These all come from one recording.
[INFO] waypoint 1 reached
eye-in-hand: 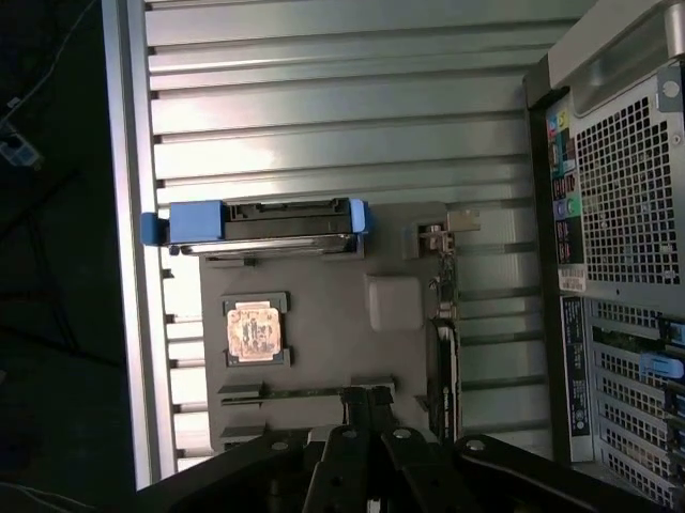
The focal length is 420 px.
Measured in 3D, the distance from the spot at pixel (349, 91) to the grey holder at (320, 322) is 8 inches.
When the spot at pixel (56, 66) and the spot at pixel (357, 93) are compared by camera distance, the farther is the spot at pixel (56, 66).
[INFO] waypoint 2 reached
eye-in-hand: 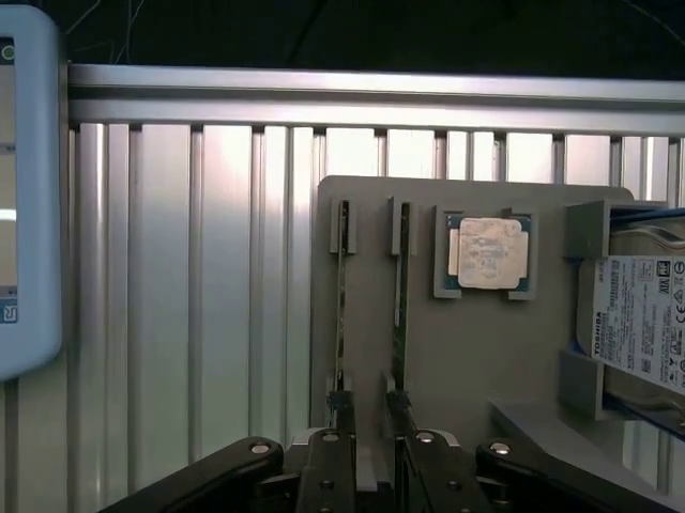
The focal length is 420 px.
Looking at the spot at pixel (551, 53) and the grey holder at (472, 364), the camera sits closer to the grey holder at (472, 364).
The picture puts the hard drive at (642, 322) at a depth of 8 inches.
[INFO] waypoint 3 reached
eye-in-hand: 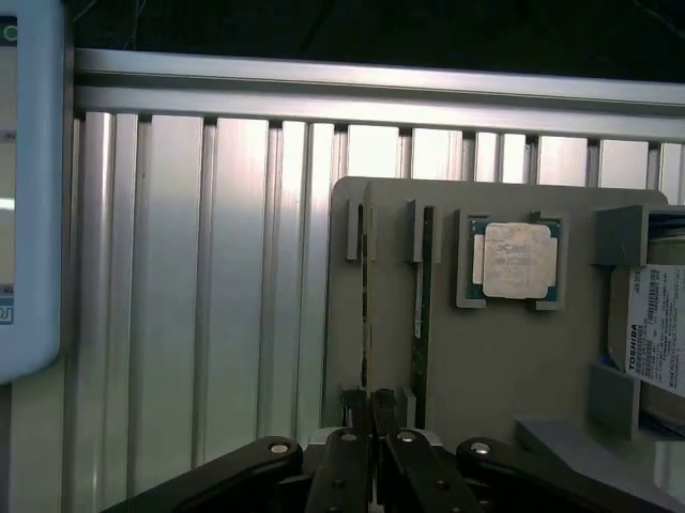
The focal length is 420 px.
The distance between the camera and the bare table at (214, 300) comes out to 10 inches.
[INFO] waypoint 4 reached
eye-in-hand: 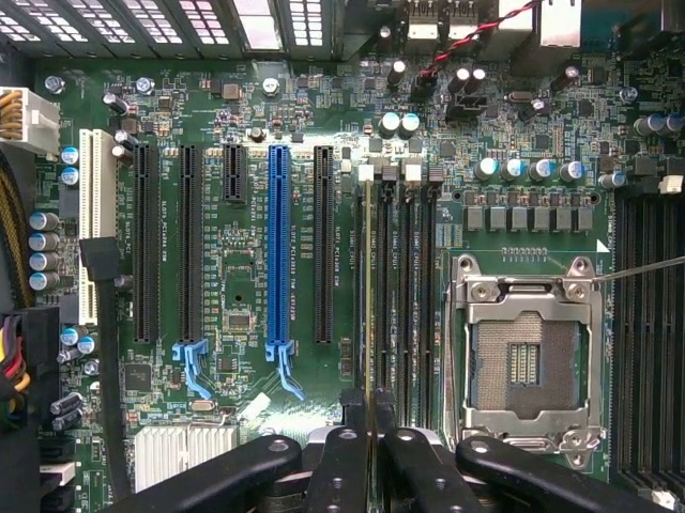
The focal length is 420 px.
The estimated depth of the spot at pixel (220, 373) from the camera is 8 inches.
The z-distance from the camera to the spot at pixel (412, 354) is 8 inches.
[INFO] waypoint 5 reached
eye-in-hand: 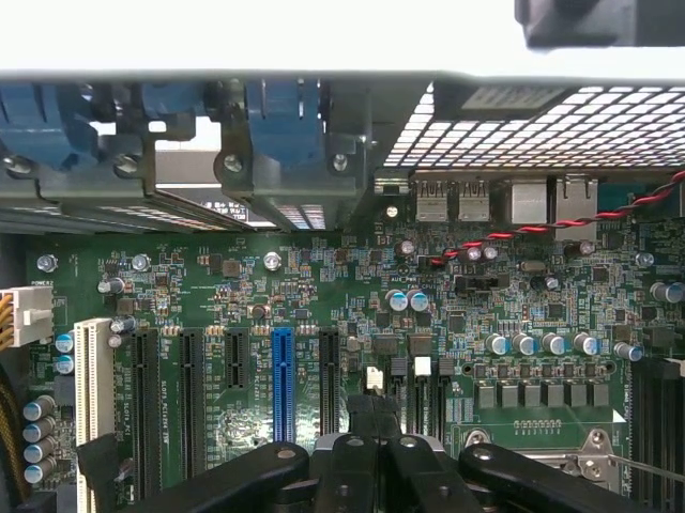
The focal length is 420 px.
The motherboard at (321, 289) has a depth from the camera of 7 inches.
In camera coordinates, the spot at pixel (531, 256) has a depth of 8 inches.
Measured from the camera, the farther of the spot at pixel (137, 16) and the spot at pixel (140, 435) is the spot at pixel (140, 435).
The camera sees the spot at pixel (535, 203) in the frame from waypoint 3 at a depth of 10 inches.
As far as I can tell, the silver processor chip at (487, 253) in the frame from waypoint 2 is 10 inches from the camera.
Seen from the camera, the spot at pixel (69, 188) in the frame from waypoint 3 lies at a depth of 10 inches.
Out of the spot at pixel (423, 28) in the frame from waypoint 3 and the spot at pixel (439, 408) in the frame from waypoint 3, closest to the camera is the spot at pixel (439, 408) in the frame from waypoint 3.
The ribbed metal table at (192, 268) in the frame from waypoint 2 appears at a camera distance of 11 inches.
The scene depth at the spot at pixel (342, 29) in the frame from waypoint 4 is 7 inches.
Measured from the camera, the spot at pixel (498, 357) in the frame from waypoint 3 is 10 inches away.
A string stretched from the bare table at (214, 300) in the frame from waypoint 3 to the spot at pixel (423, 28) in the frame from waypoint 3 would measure 41 inches.
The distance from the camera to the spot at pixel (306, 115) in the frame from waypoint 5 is 3 inches.
